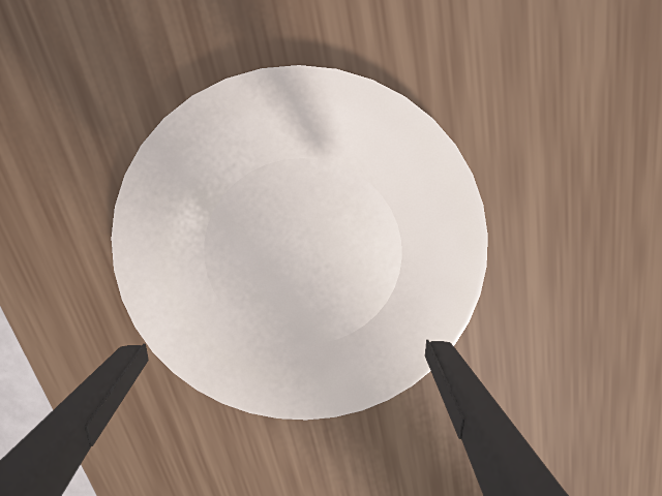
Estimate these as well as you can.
How far away from the viewer does the plate at (299, 242) sit? Answer: Around 19.6 centimeters.
Is the point at (106, 234) nearer to the point the photo was taken from than the point at (269, 101)? Answer yes or no. Answer: No.
Distance of the point at (297, 123) from camera < 7.8 centimeters? Answer yes or no. Answer: No.
What depth would a depth sensor at the camera report for the point at (262, 87)? Answer: Around 16.3 centimeters.
How much is the distance from the plate at (299, 242) to the point at (262, 87)? Answer: Around 7.1 centimeters.
